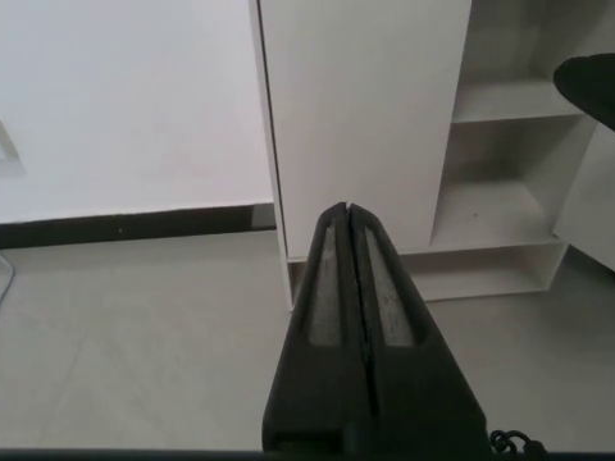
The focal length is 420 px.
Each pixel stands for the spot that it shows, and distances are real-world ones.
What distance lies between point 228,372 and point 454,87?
437 millimetres

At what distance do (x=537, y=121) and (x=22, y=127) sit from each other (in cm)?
74.8

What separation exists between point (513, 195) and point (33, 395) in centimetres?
71.4

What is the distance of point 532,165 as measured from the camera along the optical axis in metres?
0.601

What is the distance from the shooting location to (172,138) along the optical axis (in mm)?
647

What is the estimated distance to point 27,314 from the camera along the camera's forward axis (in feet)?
2.062

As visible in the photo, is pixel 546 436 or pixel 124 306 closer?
pixel 546 436

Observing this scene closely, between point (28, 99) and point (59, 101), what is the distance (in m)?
0.041

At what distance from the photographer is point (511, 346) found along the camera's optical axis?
56.6 centimetres

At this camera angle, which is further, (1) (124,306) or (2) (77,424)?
(1) (124,306)

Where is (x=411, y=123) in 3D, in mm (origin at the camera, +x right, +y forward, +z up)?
(109, 438, 113)

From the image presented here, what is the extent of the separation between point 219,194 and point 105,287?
23.6 centimetres

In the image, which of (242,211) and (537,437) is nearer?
(537,437)

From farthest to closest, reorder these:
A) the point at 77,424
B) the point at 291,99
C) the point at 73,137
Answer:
1. the point at 73,137
2. the point at 77,424
3. the point at 291,99

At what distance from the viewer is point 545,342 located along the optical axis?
570 millimetres

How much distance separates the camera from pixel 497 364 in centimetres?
54.5

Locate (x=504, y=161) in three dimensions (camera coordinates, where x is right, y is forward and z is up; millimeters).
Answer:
(318, 671, 111)

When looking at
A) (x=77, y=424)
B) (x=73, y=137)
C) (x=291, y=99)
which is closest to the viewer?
(x=291, y=99)

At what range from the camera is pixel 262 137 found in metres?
0.654

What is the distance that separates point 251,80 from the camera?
0.605 meters

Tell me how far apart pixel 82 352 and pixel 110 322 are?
0.185ft

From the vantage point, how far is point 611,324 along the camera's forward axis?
0.588m

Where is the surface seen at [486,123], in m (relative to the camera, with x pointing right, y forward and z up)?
(0.278, 0.647, 0.167)
